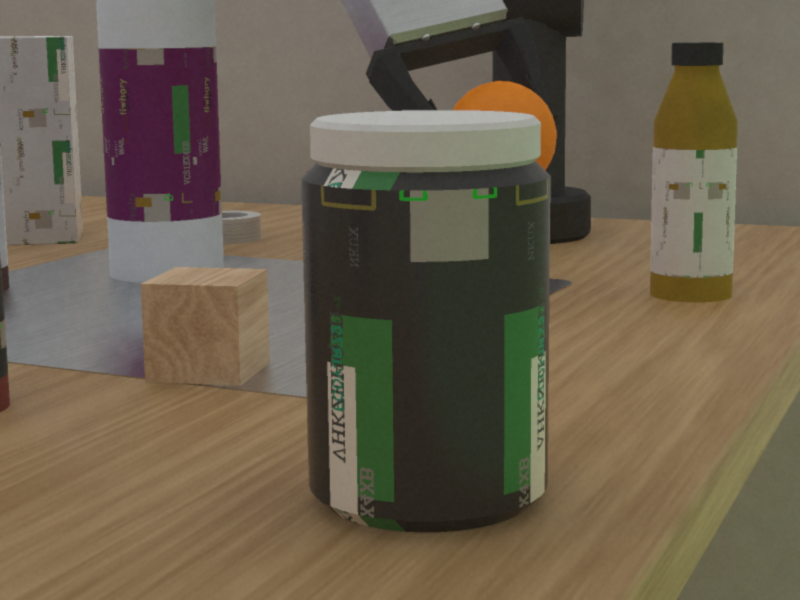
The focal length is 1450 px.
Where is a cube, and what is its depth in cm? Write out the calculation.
Location: (205, 325)
Opposite edges: (143, 326), (268, 326)
Apparent span = 268 - 143 = 125 px
Real span ≈ 6.3 cm
Distance = focal length × real span / apparent span = 1450 × 6.3 / 125 = 73.1 cm
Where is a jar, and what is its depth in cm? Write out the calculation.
Location: (427, 317)
Opposite edges: (305, 321), (548, 321)
Apparent span = 548 - 305 = 243 px
Real span ≈ 8.2 cm
Distance = focal length × real span / apparent span = 1450 × 8.2 / 243 = 48.9 cm
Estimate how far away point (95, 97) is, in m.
1.438
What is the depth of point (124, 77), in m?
0.919
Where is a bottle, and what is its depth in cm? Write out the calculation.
Location: (694, 180)
Opposite edges: (690, 301), (697, 42)
Apparent span = √((697 - 690)² + (301 - 42)²) = 259 px
Real span ≈ 15.1 cm
Distance = focal length × real span / apparent span = 1450 × 15.1 / 259 = 84.5 cm
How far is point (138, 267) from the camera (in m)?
0.941
